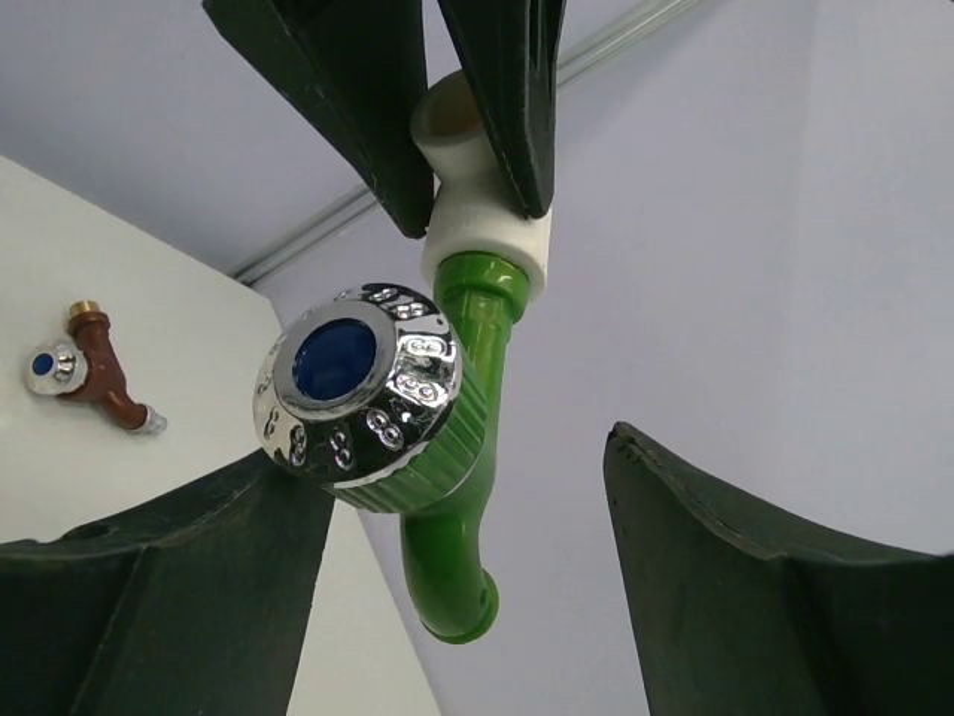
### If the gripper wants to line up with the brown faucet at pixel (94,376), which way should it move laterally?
left

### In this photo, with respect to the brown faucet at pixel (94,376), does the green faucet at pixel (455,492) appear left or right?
right

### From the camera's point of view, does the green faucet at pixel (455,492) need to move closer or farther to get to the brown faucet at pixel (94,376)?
farther

